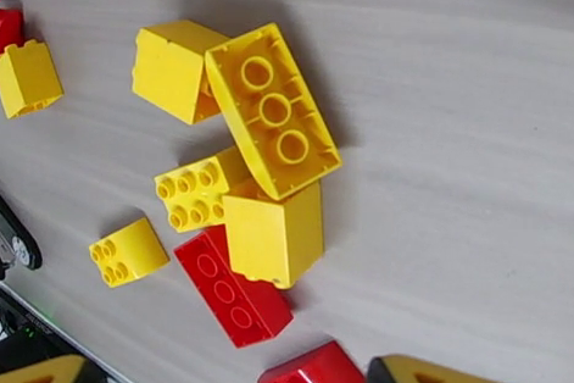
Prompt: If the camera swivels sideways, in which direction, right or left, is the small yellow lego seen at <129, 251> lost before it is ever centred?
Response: Right

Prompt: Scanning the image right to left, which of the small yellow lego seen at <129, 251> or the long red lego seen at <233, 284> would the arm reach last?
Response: The small yellow lego

